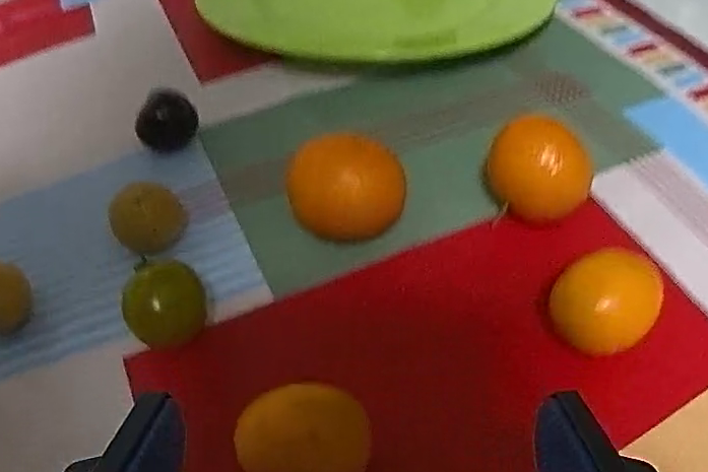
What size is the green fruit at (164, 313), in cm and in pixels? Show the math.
Real span ≈ 2.8 cm
Edges: (164, 260), (164, 348)
Apparent span = 348 - 260 = 88 px
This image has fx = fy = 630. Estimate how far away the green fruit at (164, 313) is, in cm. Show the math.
Distance = focal length * real span / apparent span = 630 * 2.8 / 88 = 20.0 cm
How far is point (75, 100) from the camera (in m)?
0.309
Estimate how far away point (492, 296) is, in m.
0.210
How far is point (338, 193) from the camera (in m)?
0.209
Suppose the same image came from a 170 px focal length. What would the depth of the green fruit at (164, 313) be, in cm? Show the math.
Distance = focal length * real span / apparent span = 170 * 2.8 / 88 = 5.4 cm
